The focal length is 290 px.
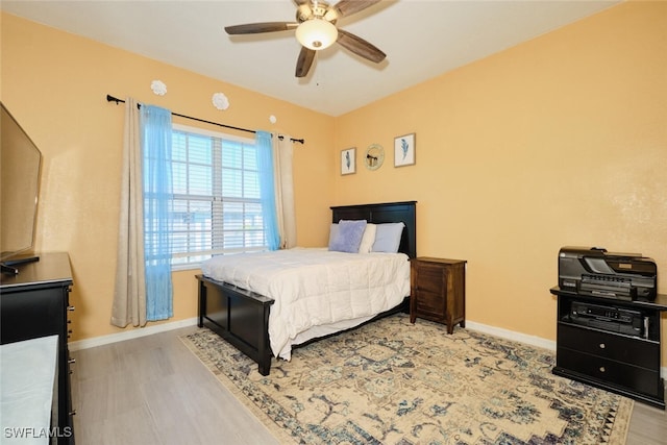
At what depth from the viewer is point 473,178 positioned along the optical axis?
125 inches

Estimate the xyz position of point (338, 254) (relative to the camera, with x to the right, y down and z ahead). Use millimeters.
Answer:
(53, 369, 3359)

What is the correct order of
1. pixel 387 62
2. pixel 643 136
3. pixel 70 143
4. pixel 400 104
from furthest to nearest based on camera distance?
pixel 400 104
pixel 387 62
pixel 70 143
pixel 643 136

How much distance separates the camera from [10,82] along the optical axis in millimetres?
2426

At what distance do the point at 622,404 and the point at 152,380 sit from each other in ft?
10.3

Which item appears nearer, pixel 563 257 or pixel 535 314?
pixel 563 257

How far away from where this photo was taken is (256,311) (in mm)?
2285

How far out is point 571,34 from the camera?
8.37 ft

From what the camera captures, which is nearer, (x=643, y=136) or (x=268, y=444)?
(x=268, y=444)

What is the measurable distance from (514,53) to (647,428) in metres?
3.07

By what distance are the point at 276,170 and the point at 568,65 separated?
10.5 feet

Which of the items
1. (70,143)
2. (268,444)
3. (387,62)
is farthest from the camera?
(387,62)

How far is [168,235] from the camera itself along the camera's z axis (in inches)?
122

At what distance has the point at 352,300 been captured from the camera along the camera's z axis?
2.74 m

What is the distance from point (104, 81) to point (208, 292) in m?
2.29

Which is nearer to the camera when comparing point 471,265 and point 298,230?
point 471,265

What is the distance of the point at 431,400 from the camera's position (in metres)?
1.89

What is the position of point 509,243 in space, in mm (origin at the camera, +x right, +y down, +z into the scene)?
(1733, 206, 2906)

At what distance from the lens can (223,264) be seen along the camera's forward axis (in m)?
2.88

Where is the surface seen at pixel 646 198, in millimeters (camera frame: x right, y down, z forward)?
(2347, -180, 2207)

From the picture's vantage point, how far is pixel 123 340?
288 cm

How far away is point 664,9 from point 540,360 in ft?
9.15

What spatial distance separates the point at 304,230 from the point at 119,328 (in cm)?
246
